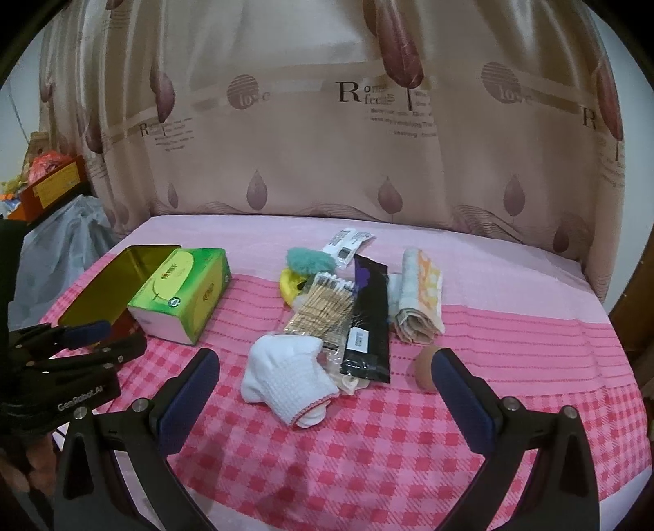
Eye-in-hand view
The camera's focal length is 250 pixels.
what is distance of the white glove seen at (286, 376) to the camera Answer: roughly 19.9 cm
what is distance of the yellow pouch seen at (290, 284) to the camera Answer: roughly 32.2 cm
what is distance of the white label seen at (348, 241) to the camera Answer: roughly 41.8 cm
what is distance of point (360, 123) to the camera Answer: roughly 38.3 cm
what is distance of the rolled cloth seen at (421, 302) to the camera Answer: roughly 25.0 cm
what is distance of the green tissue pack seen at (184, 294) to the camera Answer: roughly 26.2 cm
